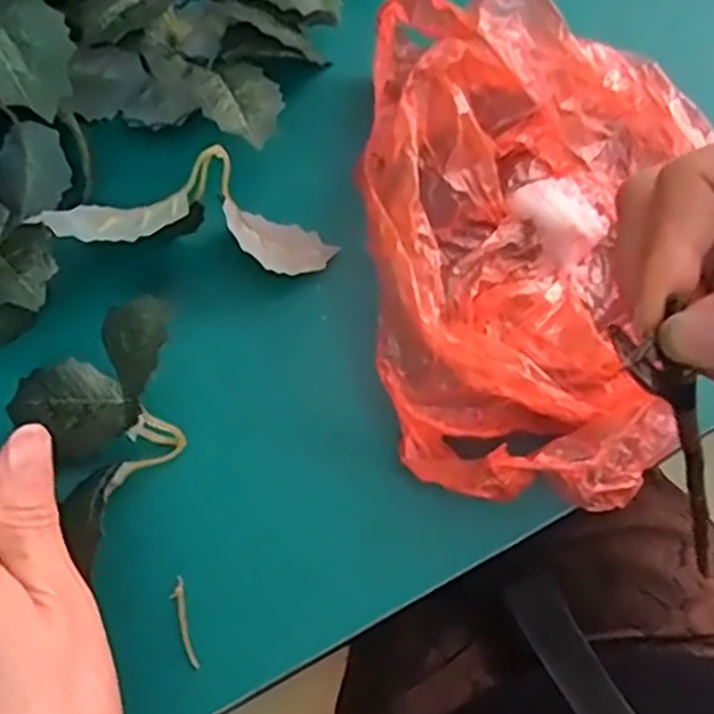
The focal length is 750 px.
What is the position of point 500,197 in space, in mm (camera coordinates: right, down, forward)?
(66, -73, 342)

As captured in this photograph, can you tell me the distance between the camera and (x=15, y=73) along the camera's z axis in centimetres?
28.8

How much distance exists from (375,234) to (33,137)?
0.567ft

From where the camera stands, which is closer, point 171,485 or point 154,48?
point 171,485

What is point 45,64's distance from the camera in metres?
0.290

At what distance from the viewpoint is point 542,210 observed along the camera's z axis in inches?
13.32

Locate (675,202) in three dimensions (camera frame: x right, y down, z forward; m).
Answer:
(0.081, -0.039, 0.189)

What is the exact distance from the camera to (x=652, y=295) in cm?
19.2

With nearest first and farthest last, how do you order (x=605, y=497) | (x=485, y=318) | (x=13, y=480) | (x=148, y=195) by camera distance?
(x=13, y=480) → (x=605, y=497) → (x=485, y=318) → (x=148, y=195)

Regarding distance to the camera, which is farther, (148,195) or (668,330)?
(148,195)

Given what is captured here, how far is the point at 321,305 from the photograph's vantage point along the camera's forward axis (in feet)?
1.094

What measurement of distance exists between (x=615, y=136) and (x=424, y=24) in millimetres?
106

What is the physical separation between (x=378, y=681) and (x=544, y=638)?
0.162m

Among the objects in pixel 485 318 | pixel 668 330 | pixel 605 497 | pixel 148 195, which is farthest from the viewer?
pixel 148 195

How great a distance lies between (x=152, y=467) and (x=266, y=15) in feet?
0.719

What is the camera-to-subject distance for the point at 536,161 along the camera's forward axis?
0.355 meters

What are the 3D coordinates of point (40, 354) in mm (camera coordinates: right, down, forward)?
(-141, -1, 333)

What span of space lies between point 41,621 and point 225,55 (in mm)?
266

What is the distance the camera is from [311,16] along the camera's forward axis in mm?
365

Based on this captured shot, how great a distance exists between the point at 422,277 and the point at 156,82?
7.13 inches

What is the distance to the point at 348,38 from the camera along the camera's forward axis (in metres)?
0.392

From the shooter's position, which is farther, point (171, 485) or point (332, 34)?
point (332, 34)

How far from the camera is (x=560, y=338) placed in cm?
30.7
